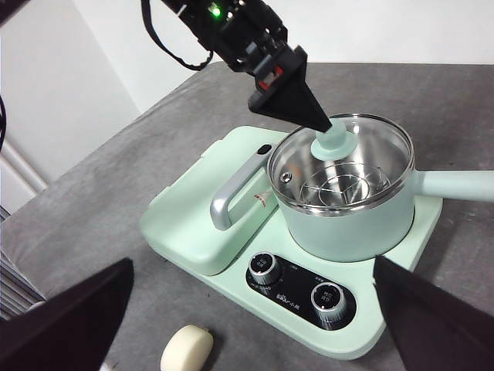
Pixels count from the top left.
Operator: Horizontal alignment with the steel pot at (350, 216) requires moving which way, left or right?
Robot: Right, judging by the image.
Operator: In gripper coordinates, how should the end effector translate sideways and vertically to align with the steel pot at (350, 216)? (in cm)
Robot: The in-plane displacement from the gripper axis to the steel pot at (350, 216) amounts to 9 centimeters right and 8 centimeters down.
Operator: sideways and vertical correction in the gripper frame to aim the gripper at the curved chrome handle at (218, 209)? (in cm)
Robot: In the tool frame, pointing the fingers straight at the curved chrome handle at (218, 209) calls for a shift of 4 centimeters left and 11 centimeters down.
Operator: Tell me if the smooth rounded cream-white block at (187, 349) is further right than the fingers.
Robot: no
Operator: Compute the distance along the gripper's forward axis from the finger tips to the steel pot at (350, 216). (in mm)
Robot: 198 millimeters forward.
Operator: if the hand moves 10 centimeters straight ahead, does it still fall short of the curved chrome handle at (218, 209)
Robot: yes
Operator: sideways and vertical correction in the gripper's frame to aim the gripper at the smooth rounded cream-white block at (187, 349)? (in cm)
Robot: The gripper should go 7 centimeters left and 24 centimeters down.
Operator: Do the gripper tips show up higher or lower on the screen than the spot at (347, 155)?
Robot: In the photo, the gripper tips appear lower than the spot at (347, 155).
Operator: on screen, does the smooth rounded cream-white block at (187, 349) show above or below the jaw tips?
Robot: The smooth rounded cream-white block at (187, 349) appears below the jaw tips in the photo.
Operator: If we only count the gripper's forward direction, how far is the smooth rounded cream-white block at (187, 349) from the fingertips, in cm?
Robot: Something like 19 centimeters.
